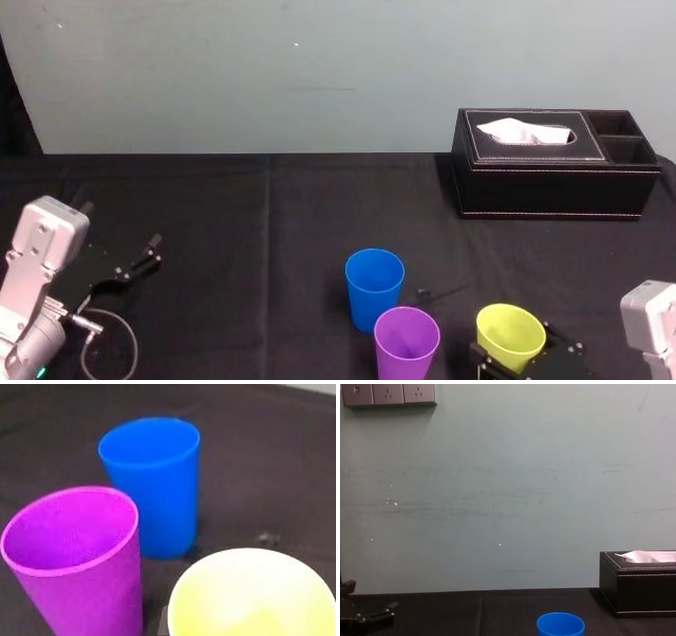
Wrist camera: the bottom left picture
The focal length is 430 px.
The real-world distance between the blue cup at (151, 482) and the purple cup at (79, 568) is approximately 8.3 centimeters.
Of the pair the blue cup at (151, 482) and the yellow-green cup at (253, 627), the one farther out is the blue cup.
The camera is separated from the purple cup at (79, 568) by 18.4 centimeters.
